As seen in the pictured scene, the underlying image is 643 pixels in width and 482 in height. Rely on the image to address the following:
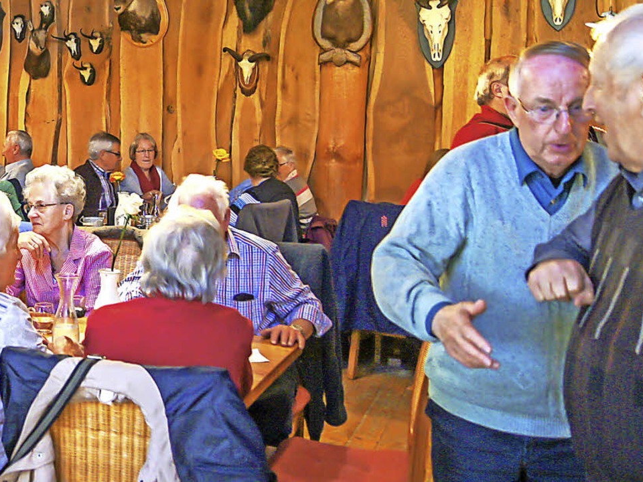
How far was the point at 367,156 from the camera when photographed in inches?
246

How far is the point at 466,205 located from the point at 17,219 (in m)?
1.36

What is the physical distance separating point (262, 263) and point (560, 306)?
4.66ft

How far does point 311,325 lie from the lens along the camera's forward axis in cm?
260

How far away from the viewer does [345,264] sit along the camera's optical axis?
4356 millimetres

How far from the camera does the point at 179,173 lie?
686 cm

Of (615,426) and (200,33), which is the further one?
(200,33)

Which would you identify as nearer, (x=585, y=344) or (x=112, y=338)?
(x=585, y=344)

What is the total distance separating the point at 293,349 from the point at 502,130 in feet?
3.85

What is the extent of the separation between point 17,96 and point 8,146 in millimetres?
1326

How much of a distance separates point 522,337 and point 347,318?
300 centimetres

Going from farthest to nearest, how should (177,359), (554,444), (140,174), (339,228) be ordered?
(140,174), (339,228), (177,359), (554,444)

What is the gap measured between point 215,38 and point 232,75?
37cm

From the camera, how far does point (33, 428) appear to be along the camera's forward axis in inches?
57.0

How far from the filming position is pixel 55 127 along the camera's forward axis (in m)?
7.24

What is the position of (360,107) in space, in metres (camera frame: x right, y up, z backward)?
(0.32, 1.10, -6.17)

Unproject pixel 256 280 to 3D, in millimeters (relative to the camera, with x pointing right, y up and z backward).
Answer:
(-233, -142, -2686)

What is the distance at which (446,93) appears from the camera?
597 centimetres

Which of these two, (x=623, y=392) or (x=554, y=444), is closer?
(x=623, y=392)

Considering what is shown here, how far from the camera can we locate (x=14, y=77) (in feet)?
24.0

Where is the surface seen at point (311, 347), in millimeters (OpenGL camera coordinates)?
(-38, -390, -2764)

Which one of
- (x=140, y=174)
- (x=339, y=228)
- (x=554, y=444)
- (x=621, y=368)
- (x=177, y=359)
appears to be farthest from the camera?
(x=140, y=174)

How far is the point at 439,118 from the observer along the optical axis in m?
6.01
